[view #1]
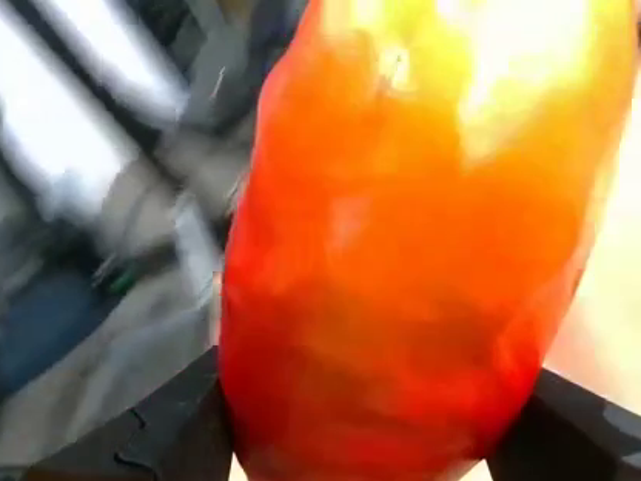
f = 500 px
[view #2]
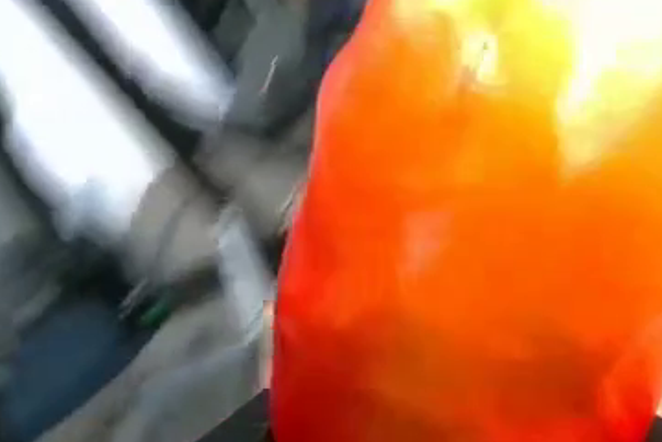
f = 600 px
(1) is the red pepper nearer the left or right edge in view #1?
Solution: right
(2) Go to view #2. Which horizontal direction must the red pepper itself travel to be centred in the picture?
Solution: left
